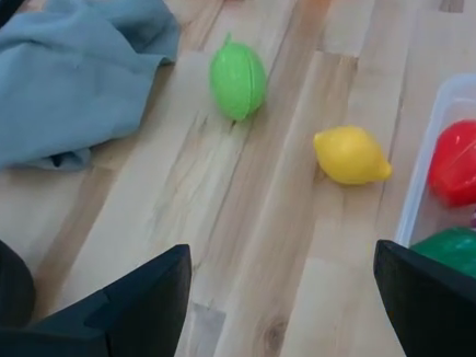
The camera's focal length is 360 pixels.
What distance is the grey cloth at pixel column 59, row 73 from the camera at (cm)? ~29.8 centimetres
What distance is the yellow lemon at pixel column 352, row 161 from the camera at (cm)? ~25.6 centimetres
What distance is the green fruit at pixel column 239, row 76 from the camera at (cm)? ~29.0 centimetres
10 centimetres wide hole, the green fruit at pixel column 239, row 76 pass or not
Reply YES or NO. YES
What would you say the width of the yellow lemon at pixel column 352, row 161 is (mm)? ~45 millimetres
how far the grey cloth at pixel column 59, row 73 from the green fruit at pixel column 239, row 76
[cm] ~15.3 centimetres
